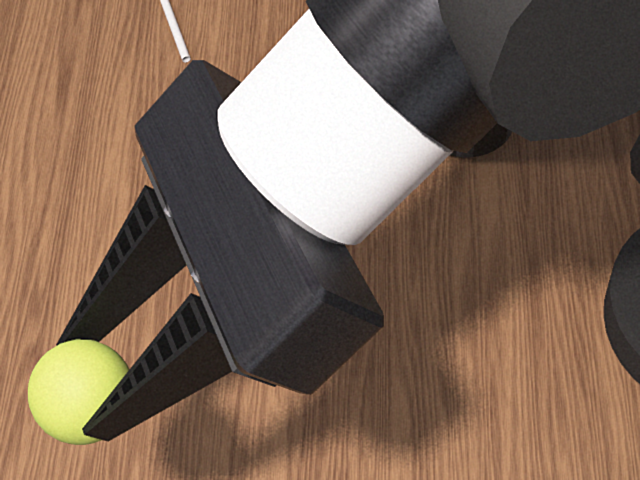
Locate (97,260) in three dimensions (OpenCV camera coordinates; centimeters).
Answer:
(-14.2, 1.3, 77.6)

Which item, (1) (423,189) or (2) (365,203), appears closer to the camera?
(2) (365,203)

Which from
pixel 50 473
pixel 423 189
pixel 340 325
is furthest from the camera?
pixel 423 189

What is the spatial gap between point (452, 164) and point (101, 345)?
15.48 inches

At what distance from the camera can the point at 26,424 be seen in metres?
0.717

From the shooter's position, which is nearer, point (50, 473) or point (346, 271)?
point (346, 271)

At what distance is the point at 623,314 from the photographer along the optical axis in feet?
2.287

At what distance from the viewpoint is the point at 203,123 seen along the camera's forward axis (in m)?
0.436

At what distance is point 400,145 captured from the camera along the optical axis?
0.387 meters

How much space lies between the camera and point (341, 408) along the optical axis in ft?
2.337

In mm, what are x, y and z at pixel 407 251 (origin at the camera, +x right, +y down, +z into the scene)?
(55, 7, 768)

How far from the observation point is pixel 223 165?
421 millimetres

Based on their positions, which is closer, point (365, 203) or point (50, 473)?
point (365, 203)

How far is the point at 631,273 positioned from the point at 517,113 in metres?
0.366

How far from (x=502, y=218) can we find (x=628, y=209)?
0.080 m

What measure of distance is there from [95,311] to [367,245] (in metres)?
0.329

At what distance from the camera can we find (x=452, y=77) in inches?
14.68

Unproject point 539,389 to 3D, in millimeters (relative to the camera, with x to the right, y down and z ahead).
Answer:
(128, 88, 712)

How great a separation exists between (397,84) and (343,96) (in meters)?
0.018

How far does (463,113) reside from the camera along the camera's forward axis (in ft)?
1.256

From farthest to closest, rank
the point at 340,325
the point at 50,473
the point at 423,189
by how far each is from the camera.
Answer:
the point at 423,189 > the point at 50,473 > the point at 340,325

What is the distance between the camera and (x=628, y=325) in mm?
693

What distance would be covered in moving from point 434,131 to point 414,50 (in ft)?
0.092
